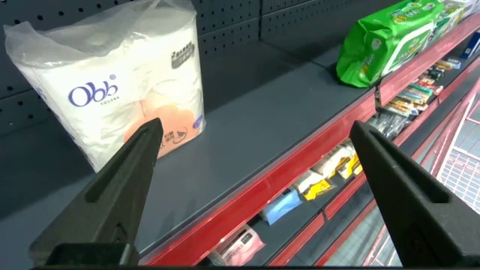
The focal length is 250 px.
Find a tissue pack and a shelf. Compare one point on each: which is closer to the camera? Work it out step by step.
Tissue pack: at (112, 82), depth ≈ 23.1 cm
Shelf: at (255, 128), depth ≈ 36.8 cm
Depths: 23.1 < 36.8
Closer to the camera: tissue pack
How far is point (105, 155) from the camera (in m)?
0.280
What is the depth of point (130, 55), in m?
0.230
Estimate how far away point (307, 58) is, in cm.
52.8
